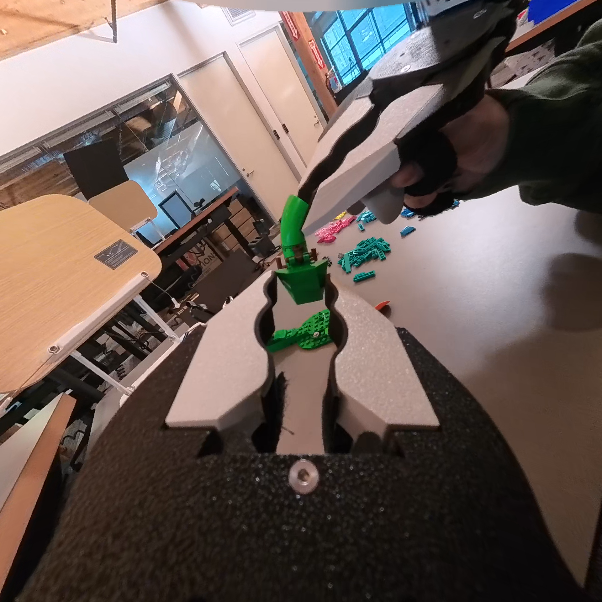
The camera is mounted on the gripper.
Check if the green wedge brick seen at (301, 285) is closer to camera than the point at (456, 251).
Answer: yes
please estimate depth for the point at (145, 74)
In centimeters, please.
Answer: The camera is 325.1 cm from the point at (145, 74).
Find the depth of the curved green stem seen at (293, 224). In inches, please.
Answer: I'd say 5.8 in.
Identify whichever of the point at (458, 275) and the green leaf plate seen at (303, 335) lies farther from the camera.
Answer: Looks like the green leaf plate seen at (303, 335).
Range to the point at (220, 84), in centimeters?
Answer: Its depth is about 381.7 cm.
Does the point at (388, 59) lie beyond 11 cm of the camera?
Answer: yes
